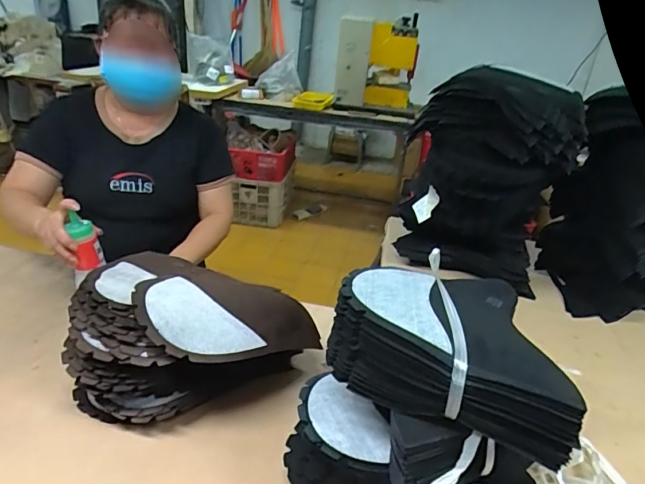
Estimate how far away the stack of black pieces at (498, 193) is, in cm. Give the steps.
Opposite edges: (517, 71), (451, 270)
Real span ≈ 41.2 cm
Apparent span = √((517 − 451)² + (270 − 71)²) = 210 px
Focal length ≈ 460 px
Distance from the camera = focal length × real span ÷ apparent span = 460 × 41.2 ÷ 210 = 90.2 cm
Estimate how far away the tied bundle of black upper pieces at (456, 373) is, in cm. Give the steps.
Opposite edges: (335, 311), (586, 404)
Real span ≈ 30.0 cm
Apparent span = √((586 − 335)² + (404 − 311)²) = 268 px
Distance from the camera = focal length × real span ÷ apparent span = 460 × 30.0 ÷ 268 = 51.5 cm
